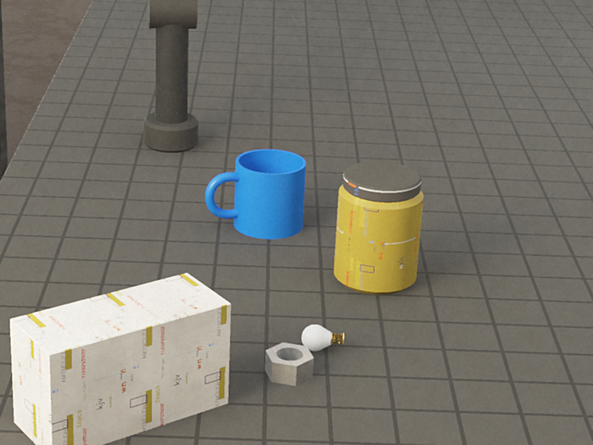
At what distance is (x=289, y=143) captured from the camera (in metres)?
1.79

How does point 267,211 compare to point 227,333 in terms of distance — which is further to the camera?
point 267,211

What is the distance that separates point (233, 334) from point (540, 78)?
3.189ft

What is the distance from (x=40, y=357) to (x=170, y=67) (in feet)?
2.31

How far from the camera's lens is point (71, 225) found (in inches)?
59.86

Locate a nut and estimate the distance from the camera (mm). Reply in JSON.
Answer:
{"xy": [289, 364], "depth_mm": 1214}

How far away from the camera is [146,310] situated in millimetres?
1129

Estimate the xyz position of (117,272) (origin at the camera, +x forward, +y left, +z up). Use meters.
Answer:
(1.416, 0.185, -0.052)

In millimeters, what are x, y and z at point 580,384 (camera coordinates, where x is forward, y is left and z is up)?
(1247, -258, -147)

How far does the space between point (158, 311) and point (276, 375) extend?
0.483ft

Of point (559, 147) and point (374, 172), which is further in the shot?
point (559, 147)

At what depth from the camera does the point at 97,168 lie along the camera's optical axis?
5.509ft

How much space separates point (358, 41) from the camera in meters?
2.25

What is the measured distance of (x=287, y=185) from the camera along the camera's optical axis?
1.49 m

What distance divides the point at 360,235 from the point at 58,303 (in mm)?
305

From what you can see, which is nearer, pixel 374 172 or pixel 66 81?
pixel 374 172

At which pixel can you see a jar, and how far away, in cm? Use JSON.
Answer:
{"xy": [378, 228], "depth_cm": 135.9}

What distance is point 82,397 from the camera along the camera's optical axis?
108.9cm

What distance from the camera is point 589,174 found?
5.702ft
